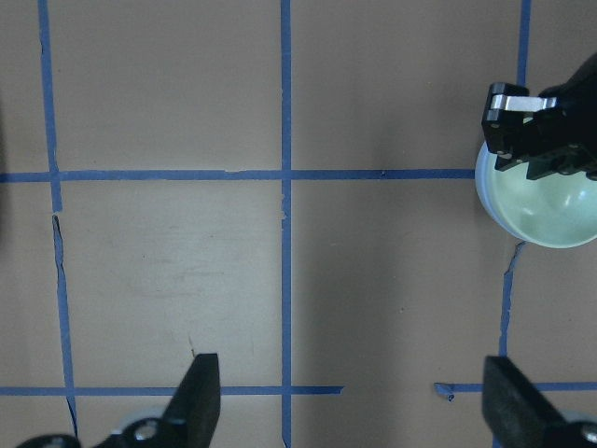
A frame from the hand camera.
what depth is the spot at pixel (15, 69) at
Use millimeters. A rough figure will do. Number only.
434

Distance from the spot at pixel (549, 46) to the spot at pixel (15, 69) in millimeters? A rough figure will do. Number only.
534

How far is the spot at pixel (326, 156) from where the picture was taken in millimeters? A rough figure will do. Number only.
451

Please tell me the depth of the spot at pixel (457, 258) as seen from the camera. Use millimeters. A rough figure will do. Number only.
468

